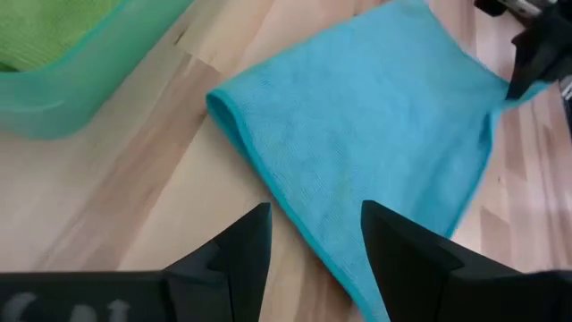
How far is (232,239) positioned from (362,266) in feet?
0.46

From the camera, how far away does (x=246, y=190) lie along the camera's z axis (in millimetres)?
172

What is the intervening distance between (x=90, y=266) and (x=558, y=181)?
1.728ft

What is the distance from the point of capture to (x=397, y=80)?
0.918 ft

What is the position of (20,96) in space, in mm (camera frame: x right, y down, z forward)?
(-94, -24, 100)

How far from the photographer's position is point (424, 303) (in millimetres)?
65

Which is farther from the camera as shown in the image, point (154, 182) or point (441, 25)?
point (441, 25)

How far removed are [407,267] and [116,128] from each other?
0.15 m

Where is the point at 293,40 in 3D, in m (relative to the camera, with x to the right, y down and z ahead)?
(0.004, -0.100, 0.233)

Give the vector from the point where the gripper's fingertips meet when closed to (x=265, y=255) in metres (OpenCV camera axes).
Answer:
(-0.017, 0.009, -0.019)

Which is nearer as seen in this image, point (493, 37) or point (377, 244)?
point (377, 244)

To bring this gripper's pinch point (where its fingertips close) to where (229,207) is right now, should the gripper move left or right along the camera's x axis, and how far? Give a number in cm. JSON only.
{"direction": "left", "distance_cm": 4.4}

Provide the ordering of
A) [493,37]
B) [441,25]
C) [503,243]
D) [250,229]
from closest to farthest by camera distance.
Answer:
1. [250,229]
2. [503,243]
3. [441,25]
4. [493,37]

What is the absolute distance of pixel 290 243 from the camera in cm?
17.4

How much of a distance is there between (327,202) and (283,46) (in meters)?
0.12

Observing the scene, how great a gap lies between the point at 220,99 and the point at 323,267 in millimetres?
120

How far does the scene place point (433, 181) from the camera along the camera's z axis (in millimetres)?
255

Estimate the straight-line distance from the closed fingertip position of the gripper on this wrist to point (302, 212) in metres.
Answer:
0.07

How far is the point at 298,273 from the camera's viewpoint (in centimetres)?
17.0

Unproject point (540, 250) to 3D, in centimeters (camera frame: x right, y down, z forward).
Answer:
(27.4, 9.5, 31.2)

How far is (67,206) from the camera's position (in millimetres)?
129

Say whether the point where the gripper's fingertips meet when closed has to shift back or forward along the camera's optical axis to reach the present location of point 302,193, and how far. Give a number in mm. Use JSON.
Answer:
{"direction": "forward", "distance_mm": 78}

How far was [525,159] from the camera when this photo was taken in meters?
0.37

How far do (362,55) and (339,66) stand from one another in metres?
0.04

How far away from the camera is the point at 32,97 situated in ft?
0.34

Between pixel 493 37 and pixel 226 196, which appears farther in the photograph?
pixel 493 37

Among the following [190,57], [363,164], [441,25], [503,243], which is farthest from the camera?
[441,25]
